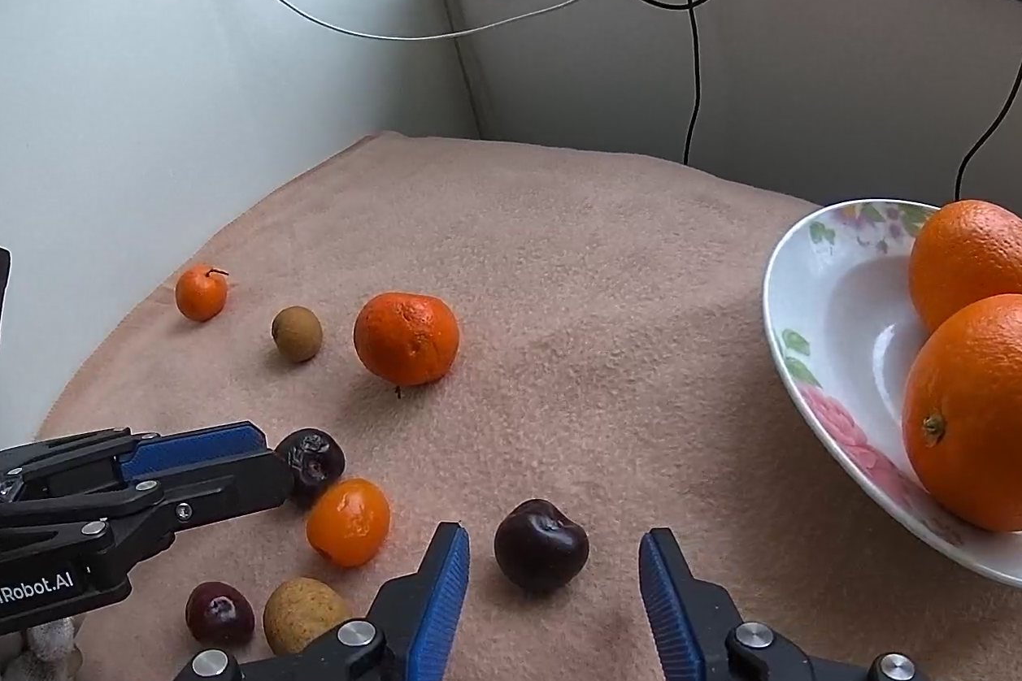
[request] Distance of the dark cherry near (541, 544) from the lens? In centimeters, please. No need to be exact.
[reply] 13 centimeters.
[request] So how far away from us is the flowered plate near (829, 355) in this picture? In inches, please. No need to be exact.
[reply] 6 inches or so.
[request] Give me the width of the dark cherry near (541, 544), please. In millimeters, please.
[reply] Looks like 25 millimeters.
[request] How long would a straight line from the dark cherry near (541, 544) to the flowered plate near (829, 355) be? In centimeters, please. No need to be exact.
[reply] approx 11 centimeters
